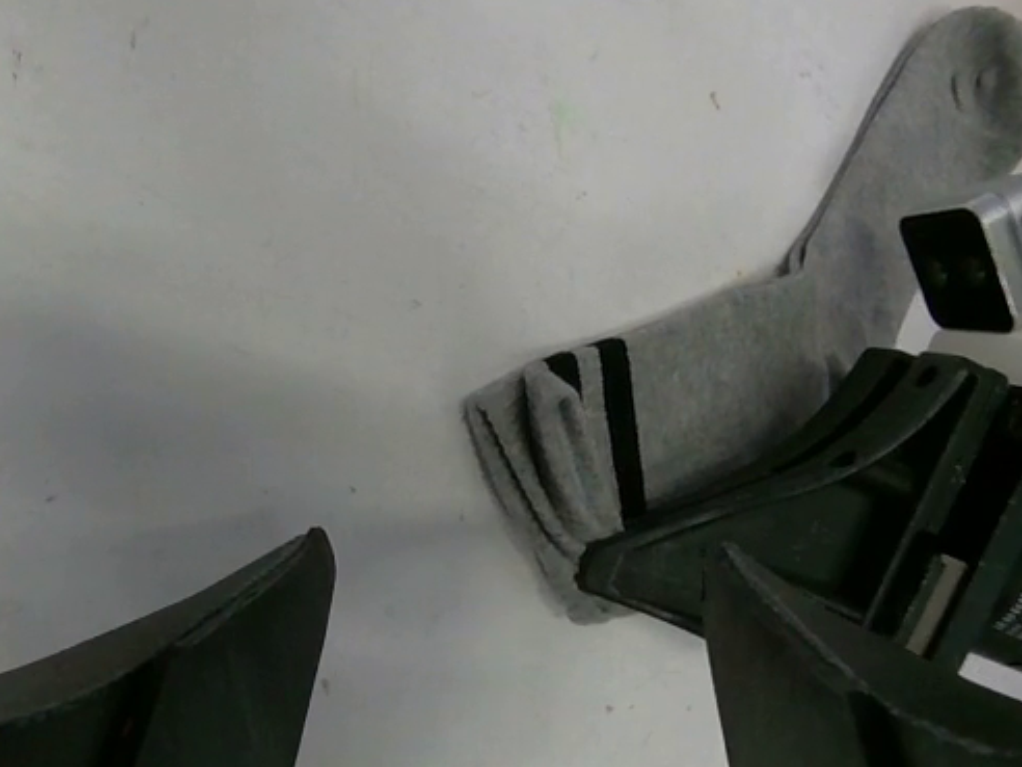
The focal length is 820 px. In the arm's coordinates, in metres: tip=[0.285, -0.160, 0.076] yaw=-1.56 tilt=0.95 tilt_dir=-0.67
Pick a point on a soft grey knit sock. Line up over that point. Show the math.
Soft grey knit sock: at (617, 425)
Going straight down, the gripper lands at: (346, 491)
Offset right in the image ≈ 0.083 m
Offset up in the image ≈ 0.010 m
Image right, in the arm's axes = (cos(yaw), sin(yaw)) = (cos(-1.56), sin(-1.56)) = (0.011, -1.000)
Image up, in the arm's axes = (-sin(yaw), cos(yaw)) = (1.000, 0.011)
Move = offset right × image right + offset up × image up = 0.083 × (0.011, -1.000) + 0.010 × (1.000, 0.011) = (0.011, -0.083) m
Goal = tip + move = (0.285, -0.160) + (0.011, -0.083) = (0.296, -0.243) m
Length of the move = √(0.011² + (-0.083)²) = 0.084 m
Lined up before moving (within 0.02 m)? 0.084 ≥ 0.02, so no
